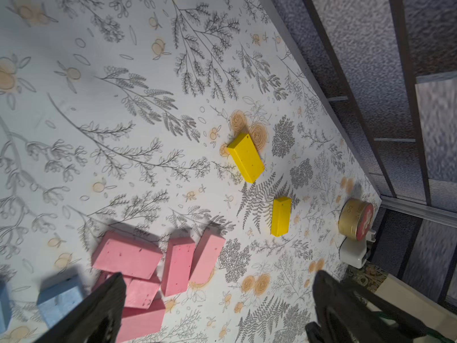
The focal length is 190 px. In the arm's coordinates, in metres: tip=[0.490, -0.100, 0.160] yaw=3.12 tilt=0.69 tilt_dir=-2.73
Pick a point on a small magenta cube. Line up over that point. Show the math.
Small magenta cube: at (127, 255)
Where the gripper would land: (139, 201)
Error right in the image ~ -0.019 m
Error up in the image ~ -0.045 m
Image right, in the arm's axes = (cos(yaw), sin(yaw)) = (cos(3.12), sin(3.12)) = (-1.000, 0.022)
Image up, in the arm's axes = (-sin(yaw), cos(yaw)) = (-0.022, -1.000)
Move = error right * image right + error up * image up = -0.019 * (-1.000, 0.022) + (-0.045) * (-0.022, -1.000) = (0.020, 0.045) m
Goal = tip + move = (0.490, -0.100) + (0.020, 0.045) = (0.510, -0.055) m
Distance to move = sqrt(0.020**2 + 0.045**2) = 0.049 m
Lined up before the move (within 0.02 m)? 0.049 >= 0.02, so no
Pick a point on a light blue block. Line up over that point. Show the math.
Light blue block: at (60, 298)
Where the gripper would land: (139, 201)
Error right in the image ~ -0.073 m
Error up in the image ~ -0.063 m
Image right, in the arm's axes = (cos(yaw), sin(yaw)) = (cos(3.12), sin(3.12)) = (-1.000, 0.022)
Image up, in the arm's axes = (-sin(yaw), cos(yaw)) = (-0.022, -1.000)
Move = error right * image right + error up * image up = -0.073 * (-1.000, 0.022) + (-0.063) * (-0.022, -1.000) = (0.074, 0.061) m
Goal = tip + move = (0.490, -0.100) + (0.074, 0.061) = (0.564, -0.039) m
Distance to move = sqrt(0.074**2 + 0.061**2) = 0.096 m
Lined up before the move (within 0.02 m)? 0.096 >= 0.02, so no
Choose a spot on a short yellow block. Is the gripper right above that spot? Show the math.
Short yellow block: at (241, 148)
Where the gripper would land: (139, 201)
Error right in the image ~ 0.123 m
Error up in the image ~ 0.045 m
Image right, in the arm's axes = (cos(yaw), sin(yaw)) = (cos(3.12), sin(3.12)) = (-1.000, 0.022)
Image up, in the arm's axes = (-sin(yaw), cos(yaw)) = (-0.022, -1.000)
Move = error right * image right + error up * image up = 0.123 * (-1.000, 0.022) + 0.045 * (-0.022, -1.000) = (-0.124, -0.042) m
Goal = tip + move = (0.490, -0.100) + (-0.124, -0.042) = (0.366, -0.142) m
Distance to move = sqrt((-0.124)**2 + (-0.042)**2) = 0.131 m
Lined up (within 0.02 m)? 0.131 >= 0.02, so no
